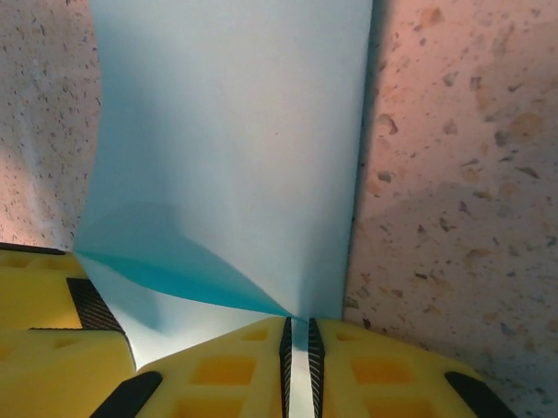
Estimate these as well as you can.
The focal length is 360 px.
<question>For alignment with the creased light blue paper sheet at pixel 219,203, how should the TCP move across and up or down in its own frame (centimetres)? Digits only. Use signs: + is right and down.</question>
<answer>-2, -3</answer>
